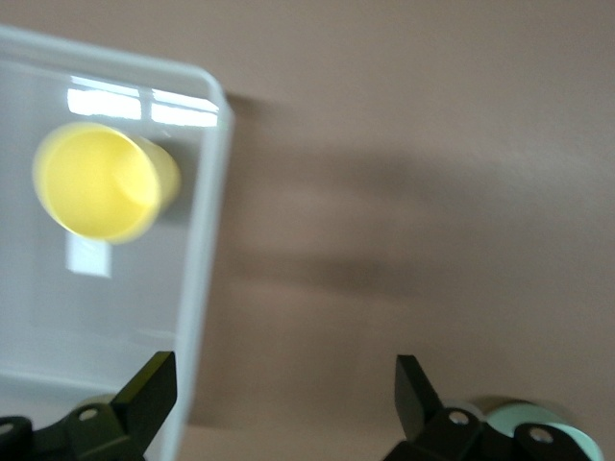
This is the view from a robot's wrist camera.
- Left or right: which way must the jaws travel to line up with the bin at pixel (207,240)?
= left
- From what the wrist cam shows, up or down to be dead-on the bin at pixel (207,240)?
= up
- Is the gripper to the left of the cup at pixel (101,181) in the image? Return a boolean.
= False
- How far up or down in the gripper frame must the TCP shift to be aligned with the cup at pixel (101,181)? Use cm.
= 9.3 up
